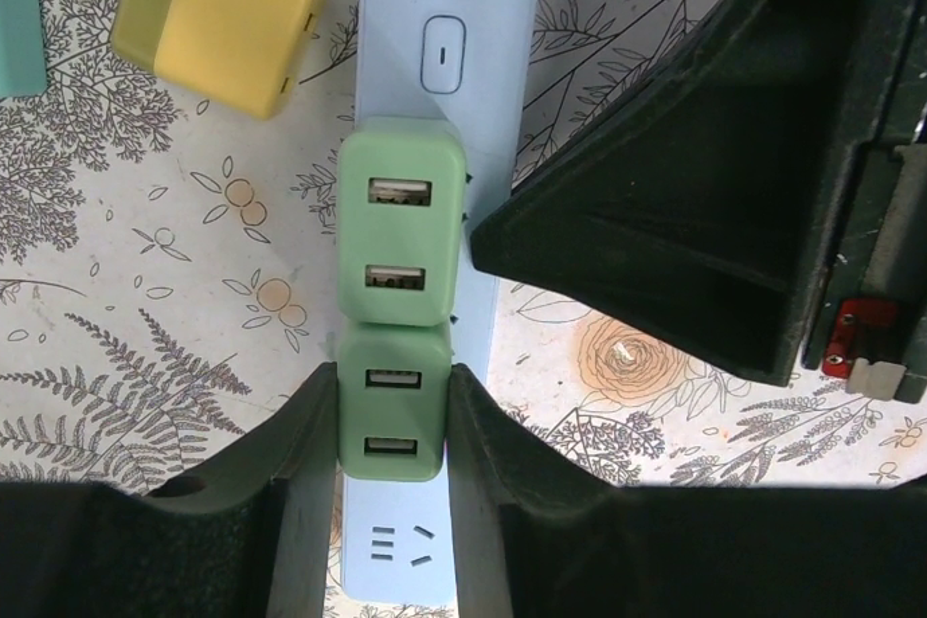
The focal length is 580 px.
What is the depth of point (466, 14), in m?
0.14
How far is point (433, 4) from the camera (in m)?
0.14
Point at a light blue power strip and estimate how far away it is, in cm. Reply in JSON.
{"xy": [442, 20], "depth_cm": 14.2}
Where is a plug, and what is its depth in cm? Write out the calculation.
Position in the image: (403, 153)
Edge pixels: (337, 217), (461, 225)
Size in pixels = √((461 − 337)² + (225 − 217)²) = 124 px
True size ≈ 2.5 cm
Depth = focal length × true size / size in pixels = 580 × 2.5 / 124 = 11.7 cm
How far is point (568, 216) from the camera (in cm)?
13.2
